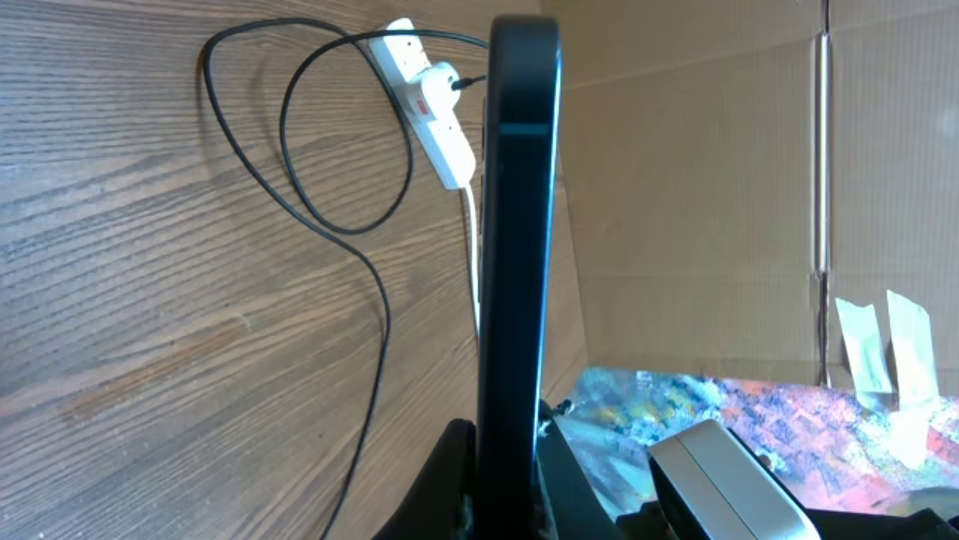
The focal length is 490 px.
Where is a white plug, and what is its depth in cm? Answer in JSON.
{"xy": [421, 81], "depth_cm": 51.8}
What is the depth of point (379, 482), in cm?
51.8
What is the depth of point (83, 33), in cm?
30.4
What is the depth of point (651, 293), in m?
0.985
